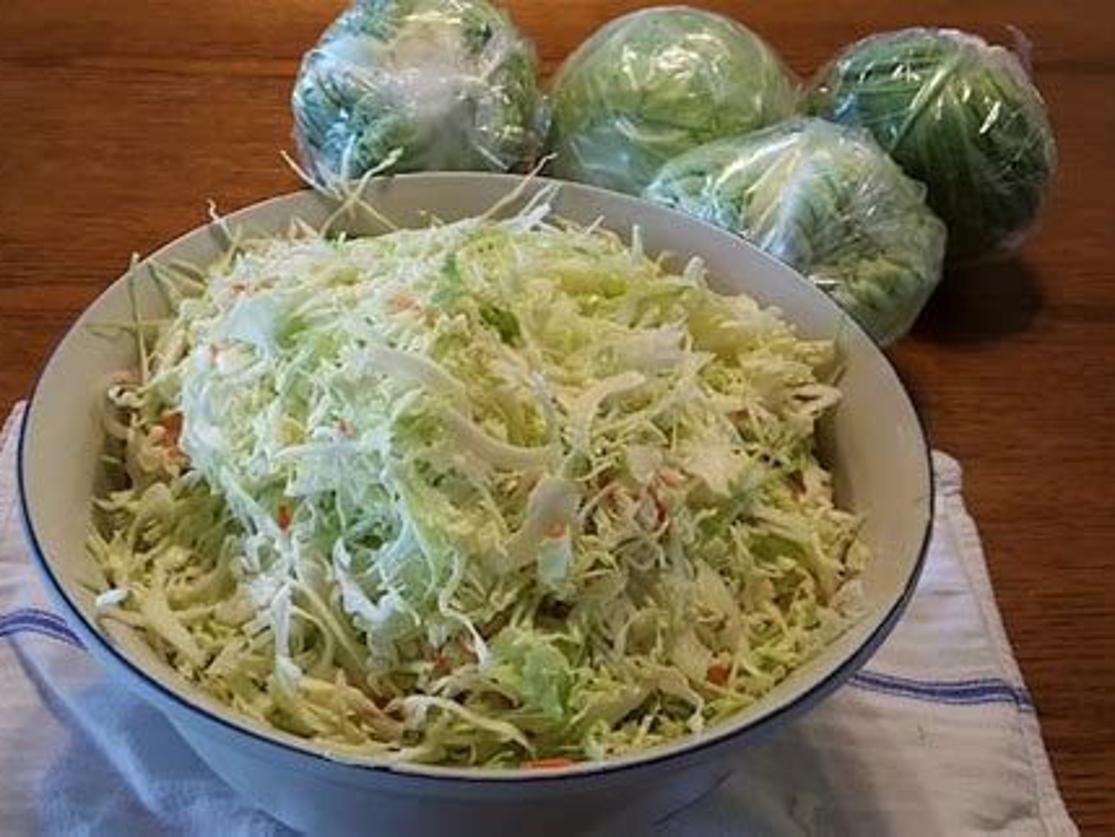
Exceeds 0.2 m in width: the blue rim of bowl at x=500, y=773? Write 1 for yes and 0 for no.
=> 1
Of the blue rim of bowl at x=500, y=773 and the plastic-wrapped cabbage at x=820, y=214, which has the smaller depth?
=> blue rim of bowl
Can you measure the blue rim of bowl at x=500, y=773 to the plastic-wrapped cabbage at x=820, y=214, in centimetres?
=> 42.7
